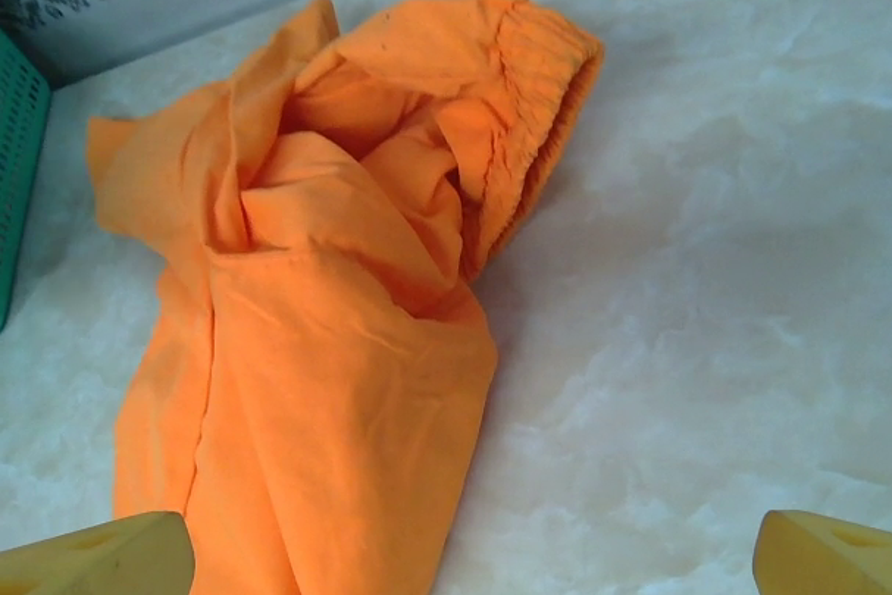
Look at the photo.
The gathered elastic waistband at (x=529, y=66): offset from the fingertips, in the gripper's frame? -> right: 24 mm / up: 64 mm / forward: 184 mm
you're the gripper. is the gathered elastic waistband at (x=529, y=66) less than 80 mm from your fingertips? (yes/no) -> no
